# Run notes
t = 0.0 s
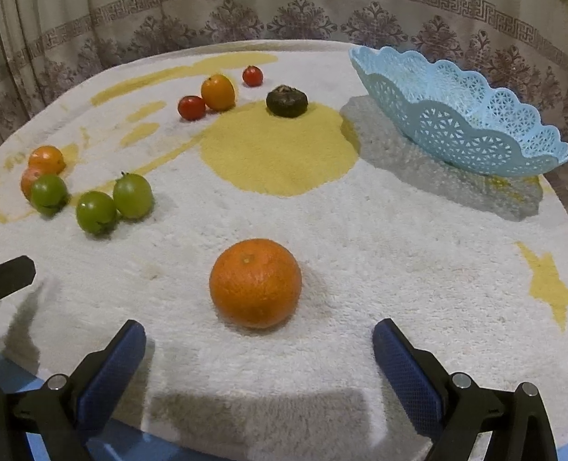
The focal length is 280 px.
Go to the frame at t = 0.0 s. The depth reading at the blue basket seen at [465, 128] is 128mm.
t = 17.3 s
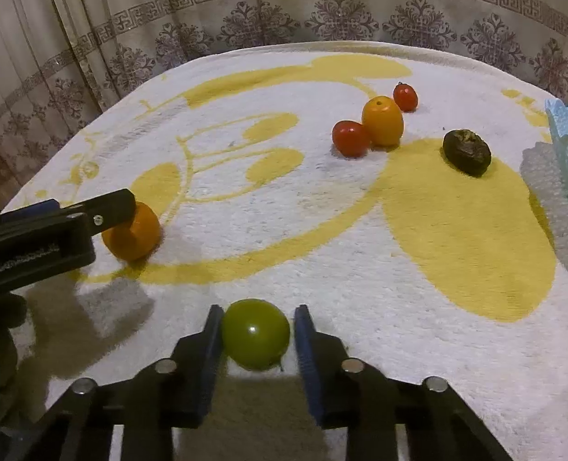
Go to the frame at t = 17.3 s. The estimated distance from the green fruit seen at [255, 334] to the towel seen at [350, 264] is 65mm.
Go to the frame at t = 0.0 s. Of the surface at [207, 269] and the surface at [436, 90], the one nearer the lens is the surface at [207, 269].
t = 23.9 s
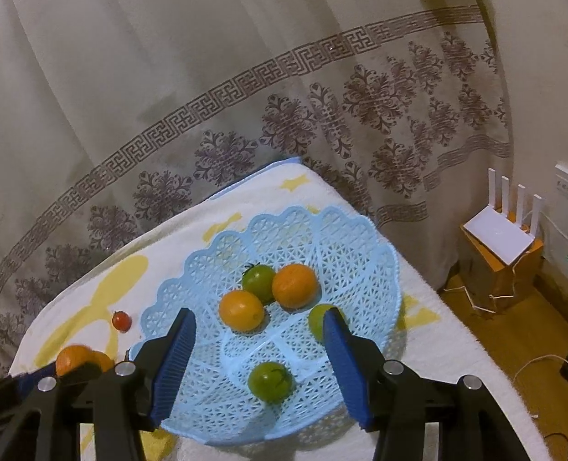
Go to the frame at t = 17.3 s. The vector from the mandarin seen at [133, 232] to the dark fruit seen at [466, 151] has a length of 234mm.
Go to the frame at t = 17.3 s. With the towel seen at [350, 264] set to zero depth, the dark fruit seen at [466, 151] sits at 25mm.
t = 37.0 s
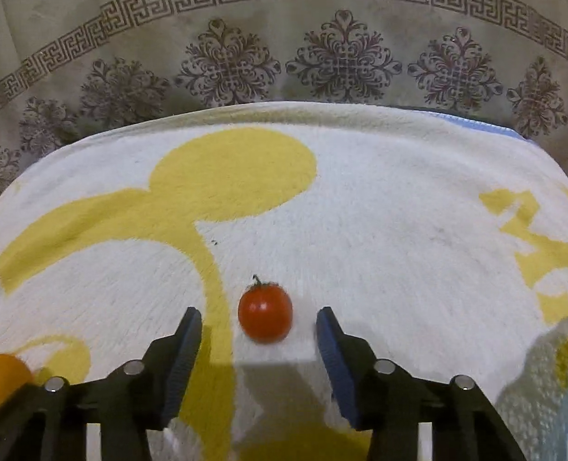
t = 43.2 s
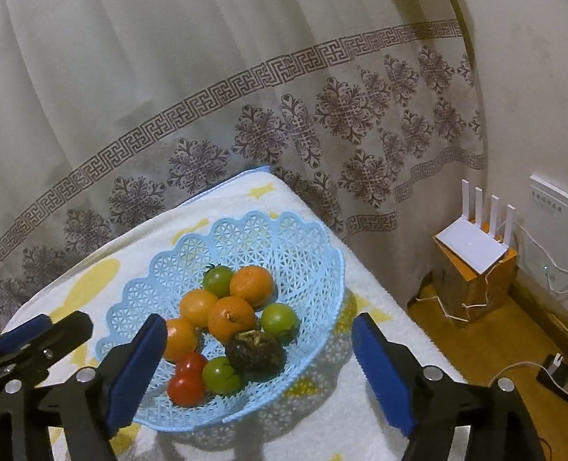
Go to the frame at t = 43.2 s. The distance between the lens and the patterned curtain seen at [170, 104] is 484mm.
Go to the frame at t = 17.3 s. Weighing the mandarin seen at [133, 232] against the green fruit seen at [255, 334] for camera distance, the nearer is the green fruit.
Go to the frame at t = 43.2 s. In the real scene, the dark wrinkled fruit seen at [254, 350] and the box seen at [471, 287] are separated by 774mm, point to point.
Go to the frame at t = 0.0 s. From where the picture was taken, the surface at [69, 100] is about 373mm away.
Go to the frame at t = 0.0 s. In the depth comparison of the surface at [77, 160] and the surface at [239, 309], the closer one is the surface at [239, 309].
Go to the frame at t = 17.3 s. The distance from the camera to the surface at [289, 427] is 95mm.
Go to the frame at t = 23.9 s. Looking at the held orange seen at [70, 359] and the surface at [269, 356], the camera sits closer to the held orange seen at [70, 359].
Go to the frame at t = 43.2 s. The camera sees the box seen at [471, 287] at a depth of 681mm.
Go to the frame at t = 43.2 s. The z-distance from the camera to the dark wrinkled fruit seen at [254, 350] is 171mm.
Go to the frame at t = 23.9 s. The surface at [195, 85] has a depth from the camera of 469mm.
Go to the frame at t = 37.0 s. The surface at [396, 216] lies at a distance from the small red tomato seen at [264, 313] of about 108mm.
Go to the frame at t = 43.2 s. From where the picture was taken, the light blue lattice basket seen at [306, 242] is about 239mm away.
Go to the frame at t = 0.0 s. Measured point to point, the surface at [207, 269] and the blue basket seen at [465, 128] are 165mm apart.
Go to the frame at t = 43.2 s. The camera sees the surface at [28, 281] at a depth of 509mm.
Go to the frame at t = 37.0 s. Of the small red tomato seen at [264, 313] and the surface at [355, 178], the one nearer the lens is the small red tomato seen at [264, 313].
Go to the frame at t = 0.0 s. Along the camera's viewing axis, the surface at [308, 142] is 218mm out.
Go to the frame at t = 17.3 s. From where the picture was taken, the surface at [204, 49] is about 521mm away.
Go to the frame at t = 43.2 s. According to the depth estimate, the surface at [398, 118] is 644mm from the camera.
